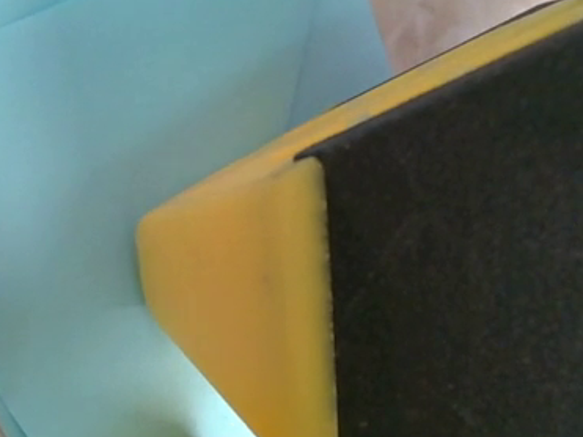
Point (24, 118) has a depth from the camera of 0.077 meters.
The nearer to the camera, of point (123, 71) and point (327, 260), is point (327, 260).
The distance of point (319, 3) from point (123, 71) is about 0.044 meters.
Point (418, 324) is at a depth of 0.053 meters.
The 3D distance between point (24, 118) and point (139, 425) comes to 0.046 meters.
